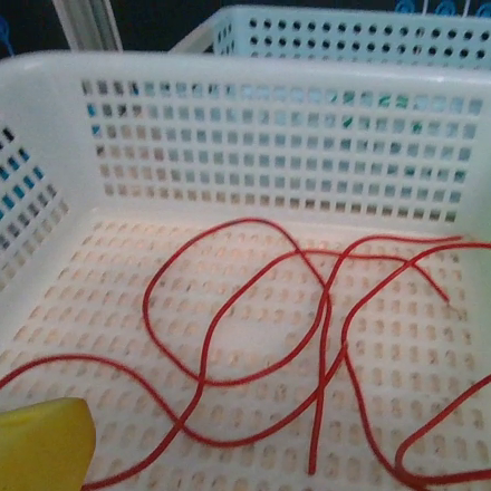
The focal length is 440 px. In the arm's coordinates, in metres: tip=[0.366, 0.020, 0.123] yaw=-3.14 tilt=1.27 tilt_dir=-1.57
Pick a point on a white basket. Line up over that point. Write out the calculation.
White basket: at (279, 100)
Where the gripper would land: below the picture
Error right in the picture ≈ -0.019 m
Error up in the picture ≈ 0.220 m
Picture right, in the arm's axes = (cos(yaw), sin(yaw)) = (cos(-3.14), sin(-3.14)) = (-1.000, -0.002)
Picture up, in the arm's axes = (-sin(yaw), cos(yaw)) = (0.002, -1.000)
Move = error right * picture right + error up * picture up = -0.019 * (-1.000, -0.002) + 0.220 * (0.002, -1.000) = (0.019, -0.220) m
Goal = tip + move = (0.366, 0.020) + (0.019, -0.220) = (0.385, -0.200) m
Distance to move = sqrt(0.019^2 + (-0.220)^2) = 0.221 m
Lined up to begin with (within 0.02 m)? 0.221 >= 0.02, so no
